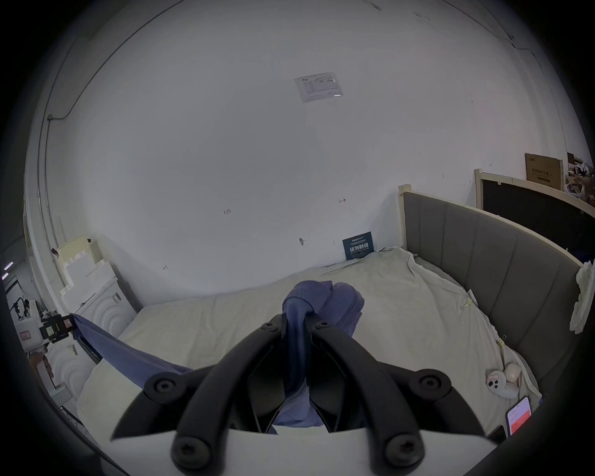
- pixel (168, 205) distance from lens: 34.3 inches
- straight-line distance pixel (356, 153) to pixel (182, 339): 51.2 inches
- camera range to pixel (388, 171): 33.4 inches
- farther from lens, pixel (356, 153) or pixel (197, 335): Pixel (356, 153)
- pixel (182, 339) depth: 25.9 inches
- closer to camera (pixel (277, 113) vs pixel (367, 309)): Pixel (367, 309)
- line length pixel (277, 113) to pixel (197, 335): 45.8 inches
